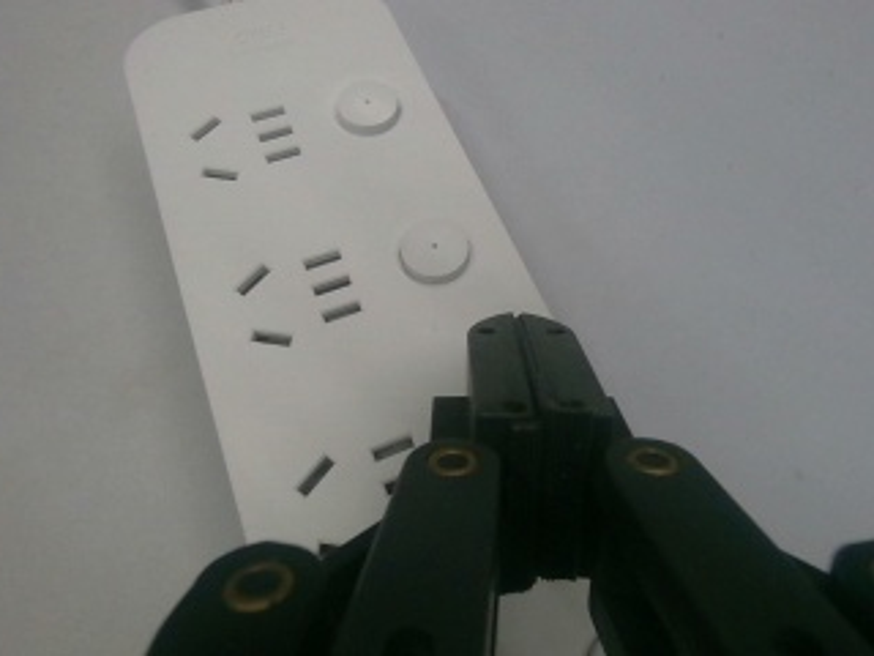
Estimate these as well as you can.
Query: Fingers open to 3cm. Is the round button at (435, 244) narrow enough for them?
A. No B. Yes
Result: B. Yes
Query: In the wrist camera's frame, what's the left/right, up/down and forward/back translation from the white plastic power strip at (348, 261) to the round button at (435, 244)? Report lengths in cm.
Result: 1.8cm right / 0.4cm up / 0.2cm forward.
